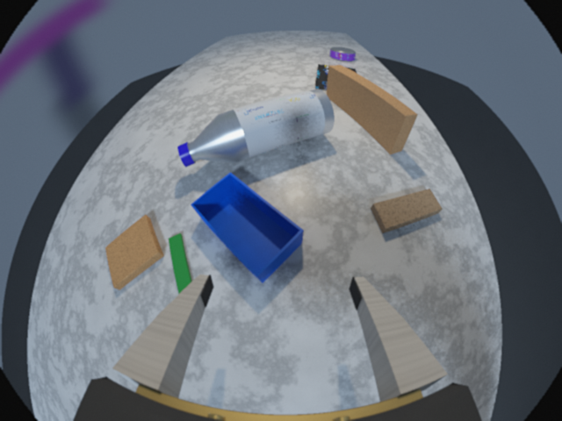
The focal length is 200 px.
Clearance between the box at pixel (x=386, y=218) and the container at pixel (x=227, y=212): 8.4 centimetres
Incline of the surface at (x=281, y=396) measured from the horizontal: 0 deg
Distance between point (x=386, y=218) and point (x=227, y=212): 17.0 centimetres
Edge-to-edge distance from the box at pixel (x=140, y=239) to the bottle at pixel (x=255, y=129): 7.8 centimetres
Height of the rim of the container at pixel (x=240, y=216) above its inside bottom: 2.7 centimetres
